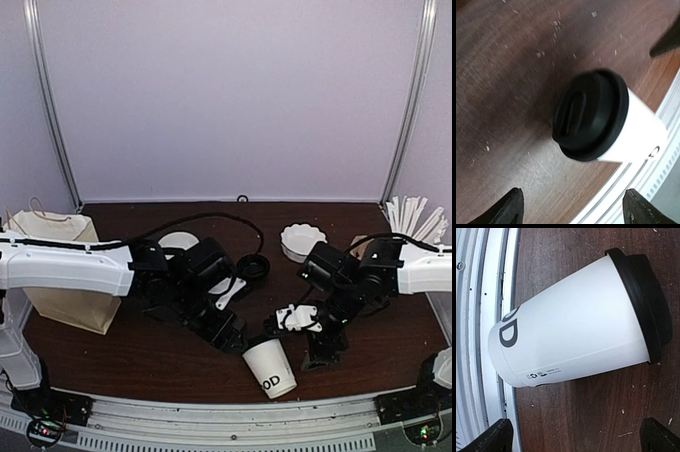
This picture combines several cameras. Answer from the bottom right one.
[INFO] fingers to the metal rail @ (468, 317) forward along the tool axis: 11 centimeters
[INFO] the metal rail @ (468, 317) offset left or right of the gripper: 13 centimeters to the left
